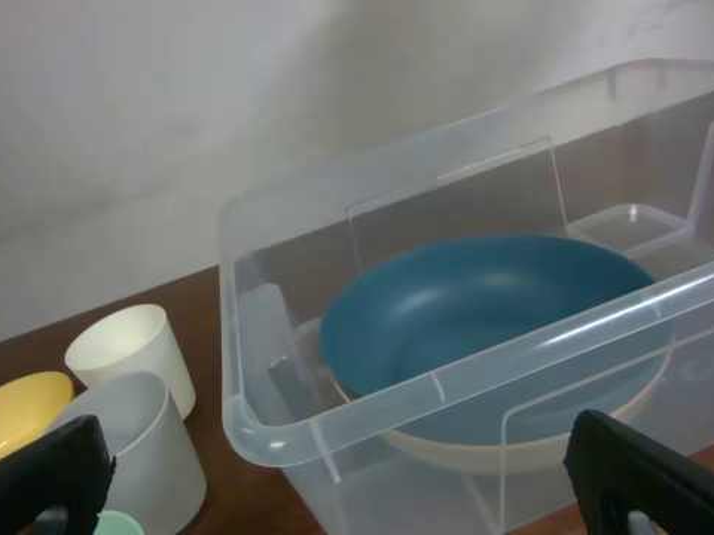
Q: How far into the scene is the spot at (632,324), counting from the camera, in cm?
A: 16.7
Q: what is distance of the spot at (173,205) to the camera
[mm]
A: 574
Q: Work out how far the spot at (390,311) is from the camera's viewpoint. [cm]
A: 36.7
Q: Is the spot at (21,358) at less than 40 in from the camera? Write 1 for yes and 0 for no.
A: 1
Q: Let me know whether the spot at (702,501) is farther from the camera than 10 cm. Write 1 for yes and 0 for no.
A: 0
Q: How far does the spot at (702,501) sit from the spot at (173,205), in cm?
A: 58.6
